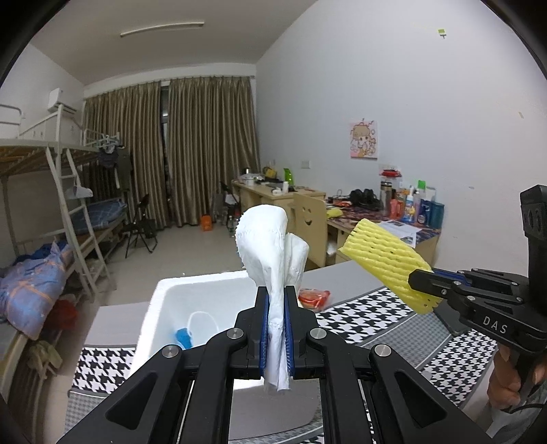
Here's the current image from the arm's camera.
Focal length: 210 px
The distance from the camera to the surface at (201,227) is 3.45 m.
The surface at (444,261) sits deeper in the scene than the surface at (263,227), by 0.83 m.
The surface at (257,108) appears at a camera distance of 3.39 m.
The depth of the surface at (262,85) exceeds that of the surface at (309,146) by 0.83 m.
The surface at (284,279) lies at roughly 0.12 m from the camera.
